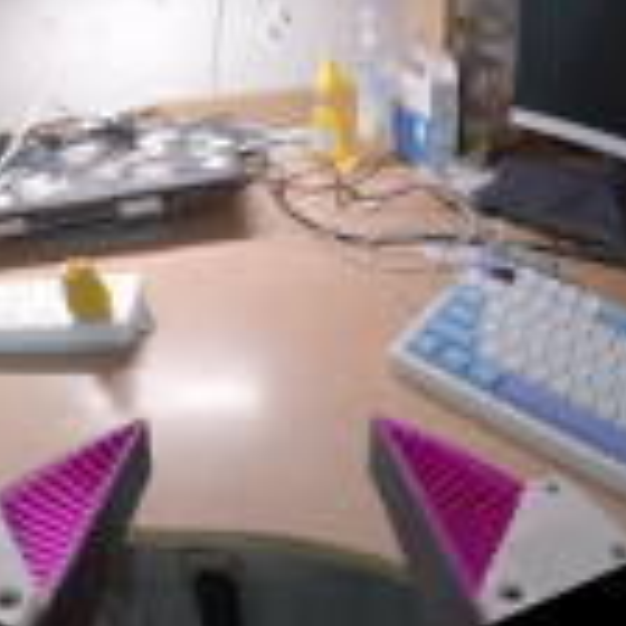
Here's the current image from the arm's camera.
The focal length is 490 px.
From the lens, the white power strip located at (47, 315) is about 0.35 m away.
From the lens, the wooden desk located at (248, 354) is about 0.36 m away.
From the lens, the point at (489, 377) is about 0.29 m away.
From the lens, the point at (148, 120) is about 0.67 m away.
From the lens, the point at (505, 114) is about 0.61 m away.
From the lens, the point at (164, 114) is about 0.68 m away.
